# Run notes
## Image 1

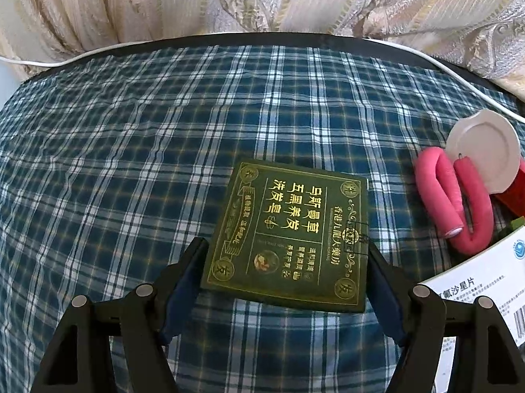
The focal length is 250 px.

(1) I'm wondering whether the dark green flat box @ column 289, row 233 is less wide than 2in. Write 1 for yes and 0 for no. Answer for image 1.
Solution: 0
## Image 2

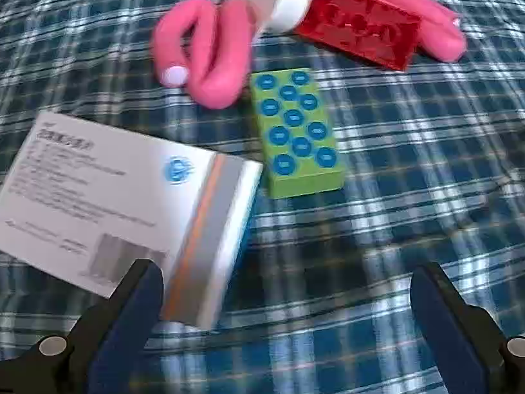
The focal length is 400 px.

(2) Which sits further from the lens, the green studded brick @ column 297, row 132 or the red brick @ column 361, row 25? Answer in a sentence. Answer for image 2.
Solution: Measured from the camera, the farther of the red brick @ column 361, row 25 and the green studded brick @ column 297, row 132 is the red brick.
